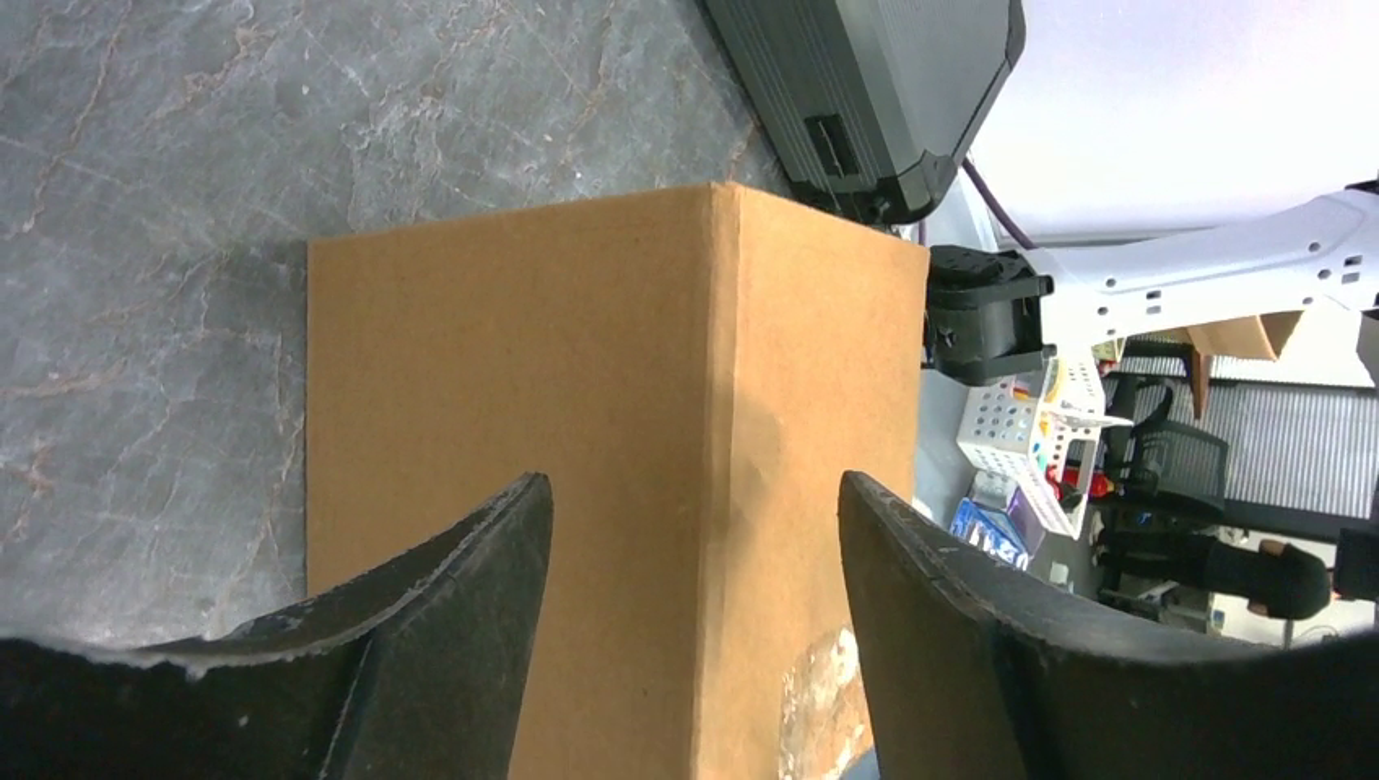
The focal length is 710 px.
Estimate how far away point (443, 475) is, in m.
0.21
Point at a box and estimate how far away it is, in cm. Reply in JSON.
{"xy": [648, 345], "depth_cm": 15.7}
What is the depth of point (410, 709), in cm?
7.5
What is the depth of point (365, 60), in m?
0.27
